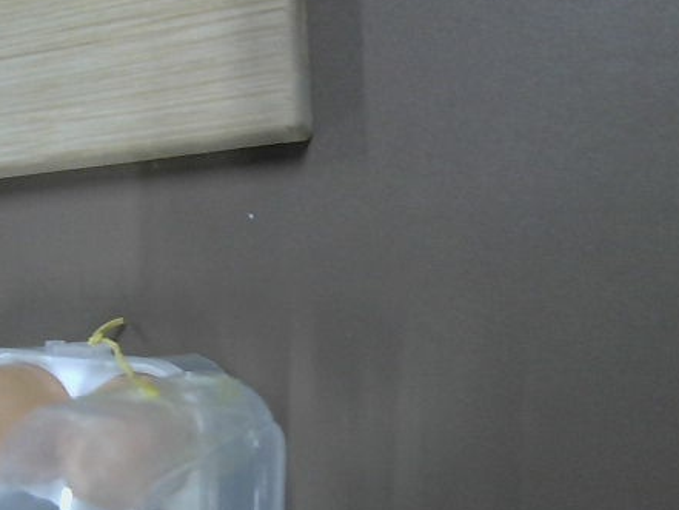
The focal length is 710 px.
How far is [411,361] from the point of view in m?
0.240

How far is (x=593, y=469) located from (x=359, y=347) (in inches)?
3.25

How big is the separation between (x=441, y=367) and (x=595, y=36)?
0.374 ft

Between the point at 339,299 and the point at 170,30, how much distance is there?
0.110 metres

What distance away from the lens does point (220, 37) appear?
9.57 inches

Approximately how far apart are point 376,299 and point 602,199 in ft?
0.254

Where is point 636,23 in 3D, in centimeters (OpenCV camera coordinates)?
(9.0, -7.0, 22.8)

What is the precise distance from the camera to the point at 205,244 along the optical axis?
0.853 feet

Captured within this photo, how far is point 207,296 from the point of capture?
0.851 ft

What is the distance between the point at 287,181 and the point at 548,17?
3.88 inches

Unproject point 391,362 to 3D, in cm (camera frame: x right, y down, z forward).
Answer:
(1.8, 3.7, 24.2)

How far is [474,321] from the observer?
0.774 ft

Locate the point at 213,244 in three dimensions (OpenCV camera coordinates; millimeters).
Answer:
(-46, -4, 259)

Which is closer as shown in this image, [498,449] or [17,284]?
[498,449]

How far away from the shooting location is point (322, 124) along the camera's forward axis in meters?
0.250

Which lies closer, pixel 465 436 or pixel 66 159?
pixel 465 436

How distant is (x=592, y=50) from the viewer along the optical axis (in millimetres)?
230

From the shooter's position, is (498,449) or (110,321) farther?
(110,321)

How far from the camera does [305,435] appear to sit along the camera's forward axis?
24.8 cm

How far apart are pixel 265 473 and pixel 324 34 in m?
0.153

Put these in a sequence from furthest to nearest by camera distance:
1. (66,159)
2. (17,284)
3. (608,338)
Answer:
(17,284) → (66,159) → (608,338)

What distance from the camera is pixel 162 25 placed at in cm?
24.9

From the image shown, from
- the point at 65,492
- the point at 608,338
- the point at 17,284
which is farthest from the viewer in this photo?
the point at 17,284
